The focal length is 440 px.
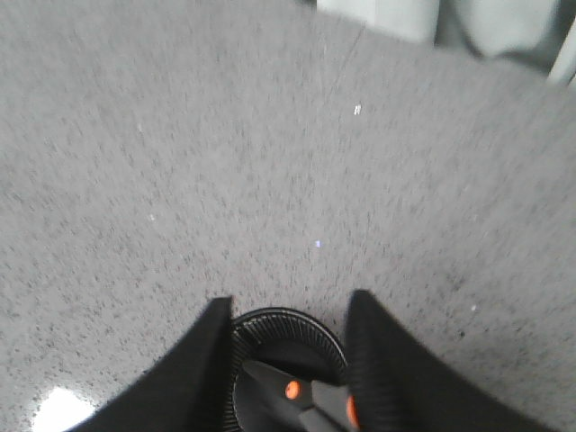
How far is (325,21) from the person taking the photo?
1.552 ft

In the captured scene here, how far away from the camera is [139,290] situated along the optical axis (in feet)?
1.192

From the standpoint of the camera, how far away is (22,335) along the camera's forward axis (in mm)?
352

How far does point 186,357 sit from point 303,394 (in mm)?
191

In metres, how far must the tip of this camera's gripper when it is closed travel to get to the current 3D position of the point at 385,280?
0.252

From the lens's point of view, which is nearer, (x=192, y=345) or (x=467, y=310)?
(x=192, y=345)

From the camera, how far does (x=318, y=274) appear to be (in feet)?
1.185

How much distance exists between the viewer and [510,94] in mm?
423

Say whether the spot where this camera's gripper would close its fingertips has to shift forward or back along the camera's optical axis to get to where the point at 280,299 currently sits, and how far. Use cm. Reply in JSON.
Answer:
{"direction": "forward", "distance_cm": 23.8}

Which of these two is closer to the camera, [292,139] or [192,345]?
[192,345]

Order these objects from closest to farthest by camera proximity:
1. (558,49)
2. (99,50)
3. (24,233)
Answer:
(24,233)
(558,49)
(99,50)

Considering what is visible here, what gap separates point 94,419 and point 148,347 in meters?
0.302

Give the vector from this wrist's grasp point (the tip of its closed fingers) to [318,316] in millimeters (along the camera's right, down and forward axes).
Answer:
(20, 55, 231)

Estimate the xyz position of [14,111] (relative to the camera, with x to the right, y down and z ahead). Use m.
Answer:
(-0.279, -0.096, 0.449)

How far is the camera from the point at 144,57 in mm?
469

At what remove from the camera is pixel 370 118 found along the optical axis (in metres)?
0.421

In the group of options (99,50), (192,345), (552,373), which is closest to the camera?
(192,345)

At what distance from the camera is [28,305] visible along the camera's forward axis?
36.2 cm

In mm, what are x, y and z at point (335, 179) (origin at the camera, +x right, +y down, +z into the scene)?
(39, -24, 397)

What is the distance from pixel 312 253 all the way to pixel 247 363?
11.1 centimetres

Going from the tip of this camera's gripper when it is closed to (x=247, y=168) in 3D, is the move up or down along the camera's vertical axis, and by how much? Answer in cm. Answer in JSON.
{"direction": "up", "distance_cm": 6.7}

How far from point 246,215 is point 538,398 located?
0.854 ft

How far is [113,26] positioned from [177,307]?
12.88 inches

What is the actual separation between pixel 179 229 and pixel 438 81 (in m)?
0.284

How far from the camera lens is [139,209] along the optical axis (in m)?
0.394

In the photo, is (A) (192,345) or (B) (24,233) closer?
(A) (192,345)

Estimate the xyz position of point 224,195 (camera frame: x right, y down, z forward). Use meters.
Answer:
(-0.060, -0.010, 0.396)
